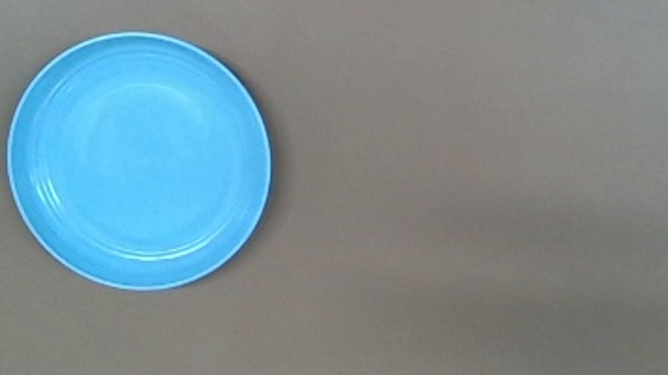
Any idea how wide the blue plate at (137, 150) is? 19.9 centimetres
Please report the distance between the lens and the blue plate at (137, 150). 56.3 centimetres
